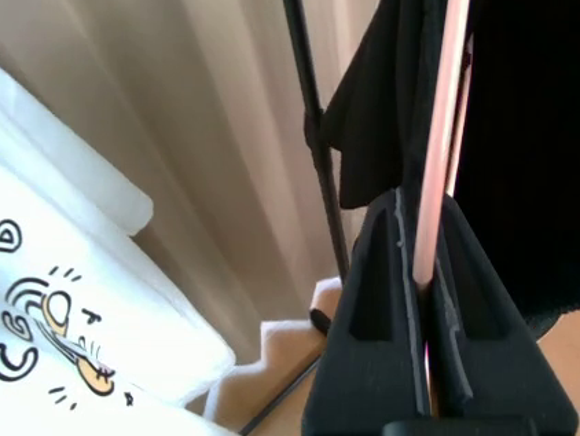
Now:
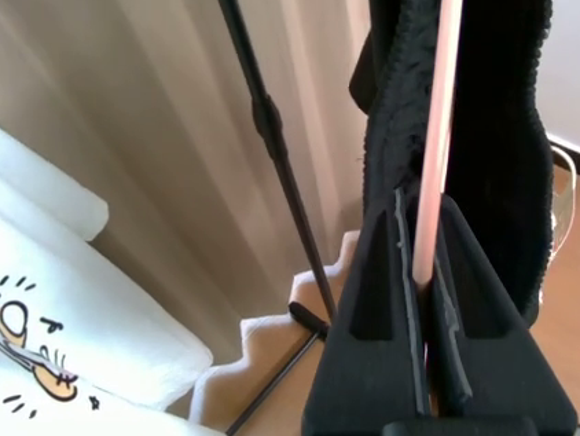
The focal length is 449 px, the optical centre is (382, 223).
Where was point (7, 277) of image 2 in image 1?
[57, 267]
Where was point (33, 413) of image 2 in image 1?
[73, 405]
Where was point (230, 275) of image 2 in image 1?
[256, 277]
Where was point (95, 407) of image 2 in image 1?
[129, 403]
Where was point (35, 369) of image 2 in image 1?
[78, 361]
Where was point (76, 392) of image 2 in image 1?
[113, 387]
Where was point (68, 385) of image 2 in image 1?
[106, 380]
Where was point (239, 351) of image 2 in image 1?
[258, 353]
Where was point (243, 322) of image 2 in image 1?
[264, 324]
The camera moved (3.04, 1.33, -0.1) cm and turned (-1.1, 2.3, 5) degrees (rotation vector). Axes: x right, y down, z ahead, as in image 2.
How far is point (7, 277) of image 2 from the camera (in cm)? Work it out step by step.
Same point in image 1: (57, 267)
Lens distortion: too large to triangulate
Depth by eye ≈ 46.4 cm
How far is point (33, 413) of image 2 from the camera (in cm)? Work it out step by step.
Same point in image 1: (73, 405)
Lens distortion: too large to triangulate
Depth by eye ≈ 40.1 cm
